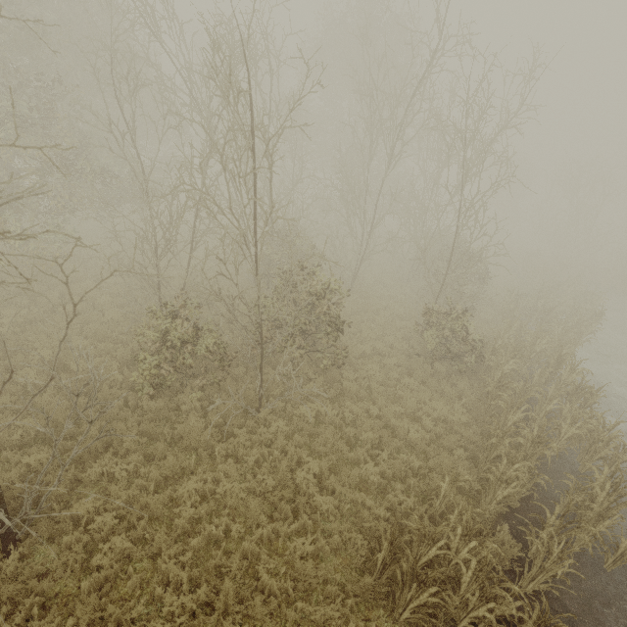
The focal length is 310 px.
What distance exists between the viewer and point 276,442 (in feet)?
26.7

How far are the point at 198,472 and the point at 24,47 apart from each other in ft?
58.3

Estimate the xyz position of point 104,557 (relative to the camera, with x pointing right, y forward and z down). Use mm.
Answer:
(-3625, 5434, 4237)

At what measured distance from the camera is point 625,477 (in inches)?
366

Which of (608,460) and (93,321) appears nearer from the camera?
(608,460)

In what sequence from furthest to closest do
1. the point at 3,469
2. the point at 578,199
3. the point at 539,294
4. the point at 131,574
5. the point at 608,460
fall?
1. the point at 578,199
2. the point at 539,294
3. the point at 608,460
4. the point at 3,469
5. the point at 131,574

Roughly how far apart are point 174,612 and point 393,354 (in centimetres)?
1009

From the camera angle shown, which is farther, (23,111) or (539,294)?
(539,294)

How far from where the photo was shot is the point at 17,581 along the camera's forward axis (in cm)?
509

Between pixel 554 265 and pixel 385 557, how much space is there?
32.9 metres

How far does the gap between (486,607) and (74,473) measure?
8.20 metres

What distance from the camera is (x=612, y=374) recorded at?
14922 mm

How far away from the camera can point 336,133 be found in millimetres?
28984

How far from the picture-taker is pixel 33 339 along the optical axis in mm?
9828

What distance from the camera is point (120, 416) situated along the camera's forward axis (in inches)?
329

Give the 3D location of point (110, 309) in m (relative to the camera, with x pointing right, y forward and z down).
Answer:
(-8.14, 12.55, -0.18)

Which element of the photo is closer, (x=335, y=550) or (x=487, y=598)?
(x=487, y=598)

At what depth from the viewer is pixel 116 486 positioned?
6.43 metres

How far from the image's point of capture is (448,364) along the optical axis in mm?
12445

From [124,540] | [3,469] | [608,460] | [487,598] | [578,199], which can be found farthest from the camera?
[578,199]

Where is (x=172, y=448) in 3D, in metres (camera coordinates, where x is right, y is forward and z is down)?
(-3.54, 7.89, 3.39)

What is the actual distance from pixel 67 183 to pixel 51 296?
4.90 meters

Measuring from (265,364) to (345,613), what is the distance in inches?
273
